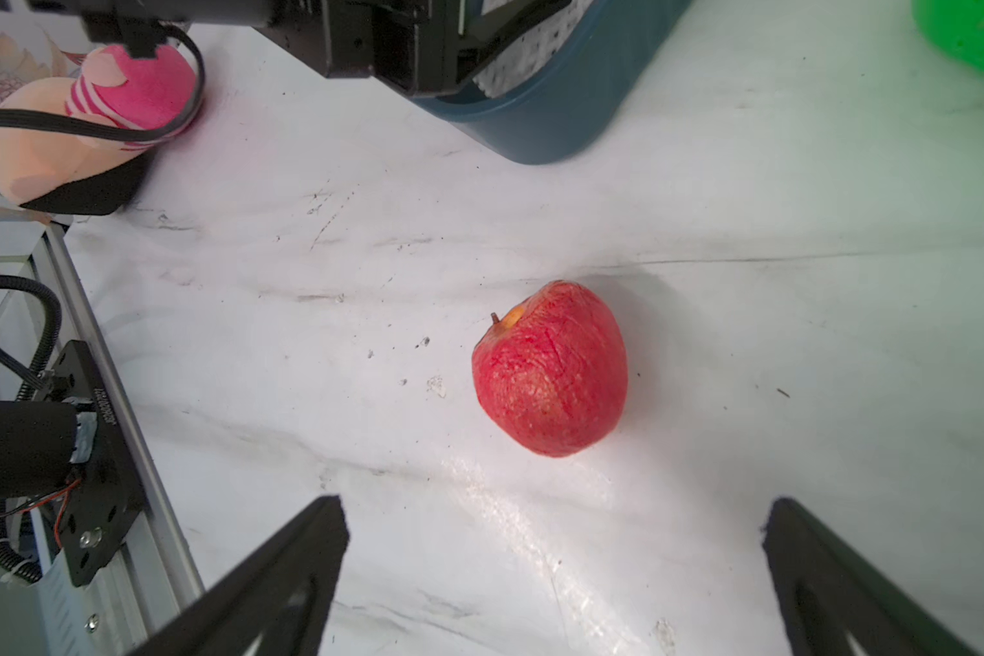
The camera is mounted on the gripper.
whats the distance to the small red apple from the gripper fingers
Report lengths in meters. 0.06 m
